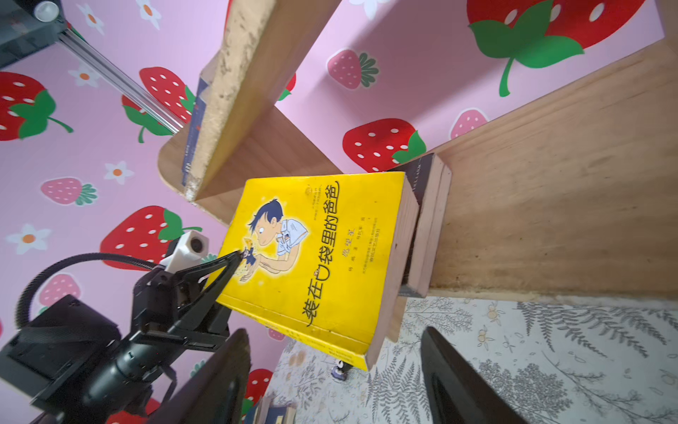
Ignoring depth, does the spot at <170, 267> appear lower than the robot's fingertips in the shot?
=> No.
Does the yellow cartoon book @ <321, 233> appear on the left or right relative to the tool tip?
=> Horizontally, the yellow cartoon book @ <321, 233> is offset from the gripper to the left.
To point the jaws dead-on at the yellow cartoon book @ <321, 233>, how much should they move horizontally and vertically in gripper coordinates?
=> The in-plane displacement from the gripper axis to the yellow cartoon book @ <321, 233> amounts to 10 mm to the left and 29 mm down.
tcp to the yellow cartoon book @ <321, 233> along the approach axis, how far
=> The forward offset of the yellow cartoon book @ <321, 233> from the gripper's fingertips along the tool axis is 121 mm.
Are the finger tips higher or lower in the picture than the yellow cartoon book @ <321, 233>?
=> The finger tips are lower in the picture.
